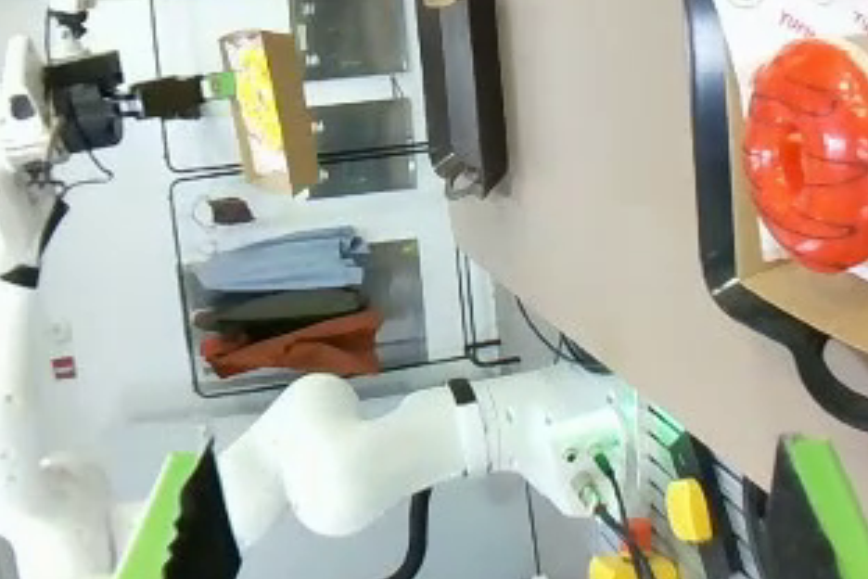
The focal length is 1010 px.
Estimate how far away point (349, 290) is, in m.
4.386
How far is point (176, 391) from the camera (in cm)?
432.3
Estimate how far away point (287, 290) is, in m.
4.345
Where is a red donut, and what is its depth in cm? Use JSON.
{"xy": [827, 121], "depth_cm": 35.0}
